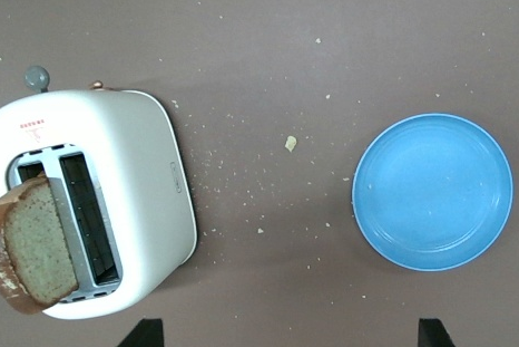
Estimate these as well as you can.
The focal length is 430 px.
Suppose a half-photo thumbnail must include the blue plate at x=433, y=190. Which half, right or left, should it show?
right
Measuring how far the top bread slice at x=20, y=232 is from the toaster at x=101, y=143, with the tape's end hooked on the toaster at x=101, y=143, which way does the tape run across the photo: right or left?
left
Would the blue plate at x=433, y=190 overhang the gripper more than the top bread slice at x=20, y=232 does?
yes
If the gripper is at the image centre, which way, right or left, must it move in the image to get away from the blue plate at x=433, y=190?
left
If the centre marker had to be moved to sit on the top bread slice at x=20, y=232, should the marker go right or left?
left
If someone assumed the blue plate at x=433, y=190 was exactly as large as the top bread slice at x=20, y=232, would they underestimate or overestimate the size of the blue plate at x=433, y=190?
underestimate
